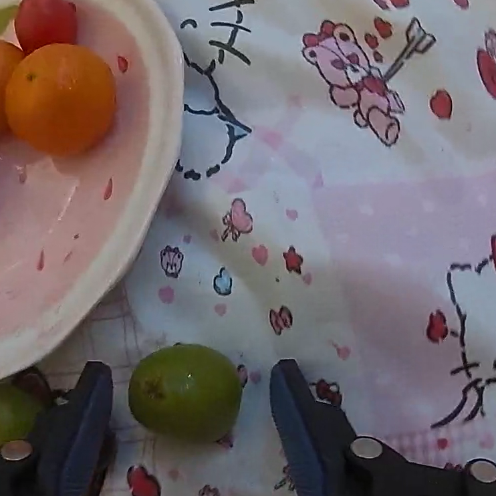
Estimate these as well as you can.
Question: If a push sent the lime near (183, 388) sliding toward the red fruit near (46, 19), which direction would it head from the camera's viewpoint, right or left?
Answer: Left.

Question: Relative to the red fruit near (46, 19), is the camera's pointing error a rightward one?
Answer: Yes.

